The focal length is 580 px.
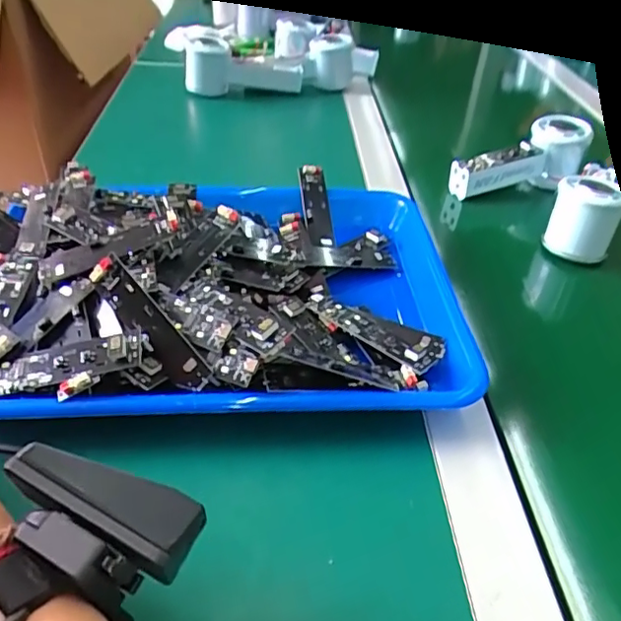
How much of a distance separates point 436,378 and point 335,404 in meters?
0.091

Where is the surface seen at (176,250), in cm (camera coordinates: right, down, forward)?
(-8.5, -3.8, 37.2)

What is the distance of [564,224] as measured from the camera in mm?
491

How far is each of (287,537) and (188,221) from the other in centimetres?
21.3

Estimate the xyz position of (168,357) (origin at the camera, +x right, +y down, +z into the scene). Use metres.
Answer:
(-0.079, 0.026, 0.322)

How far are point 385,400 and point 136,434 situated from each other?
13.4 centimetres

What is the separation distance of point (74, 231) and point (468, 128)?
1.172 m

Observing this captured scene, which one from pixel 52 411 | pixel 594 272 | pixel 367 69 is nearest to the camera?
pixel 52 411

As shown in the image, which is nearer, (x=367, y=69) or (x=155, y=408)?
(x=155, y=408)

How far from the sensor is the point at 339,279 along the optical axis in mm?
443

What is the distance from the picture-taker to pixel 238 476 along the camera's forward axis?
30.0 cm

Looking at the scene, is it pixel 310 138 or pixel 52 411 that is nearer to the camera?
pixel 52 411

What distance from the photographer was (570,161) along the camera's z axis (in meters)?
0.600

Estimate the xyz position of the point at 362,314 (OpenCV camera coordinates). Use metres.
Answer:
(0.035, 0.003, 0.391)

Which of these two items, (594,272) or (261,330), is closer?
(261,330)

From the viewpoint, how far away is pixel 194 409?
0.313 metres

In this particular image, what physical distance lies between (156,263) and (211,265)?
0.114 feet

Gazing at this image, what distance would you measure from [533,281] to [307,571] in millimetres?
385

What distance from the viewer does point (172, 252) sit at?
370mm

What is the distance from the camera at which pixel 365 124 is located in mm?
933

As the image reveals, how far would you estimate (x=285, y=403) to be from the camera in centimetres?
31.7

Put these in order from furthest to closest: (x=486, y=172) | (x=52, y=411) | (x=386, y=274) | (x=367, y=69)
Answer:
(x=367, y=69)
(x=486, y=172)
(x=386, y=274)
(x=52, y=411)

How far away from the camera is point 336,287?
442mm
